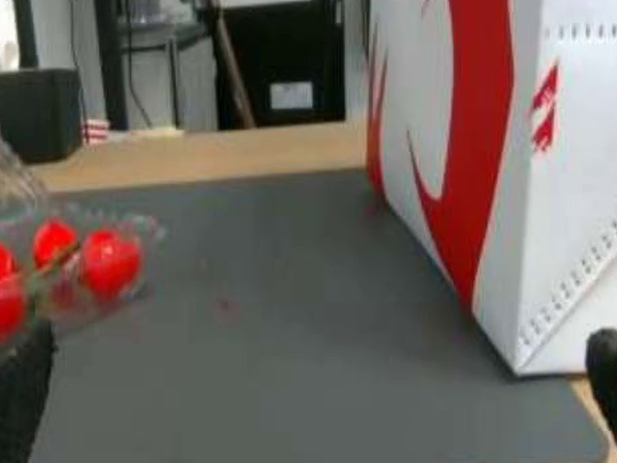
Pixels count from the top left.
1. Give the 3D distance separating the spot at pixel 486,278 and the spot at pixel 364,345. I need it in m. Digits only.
0.056
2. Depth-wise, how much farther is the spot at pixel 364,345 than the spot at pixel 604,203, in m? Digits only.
0.047
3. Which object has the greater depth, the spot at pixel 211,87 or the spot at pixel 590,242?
spot at pixel 211,87
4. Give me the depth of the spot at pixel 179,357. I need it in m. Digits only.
0.290
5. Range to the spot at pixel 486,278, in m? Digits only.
0.274
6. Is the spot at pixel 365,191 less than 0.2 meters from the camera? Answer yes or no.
No
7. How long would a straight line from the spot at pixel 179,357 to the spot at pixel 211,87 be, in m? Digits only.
2.480
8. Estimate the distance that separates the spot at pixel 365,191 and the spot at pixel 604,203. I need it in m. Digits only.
0.281
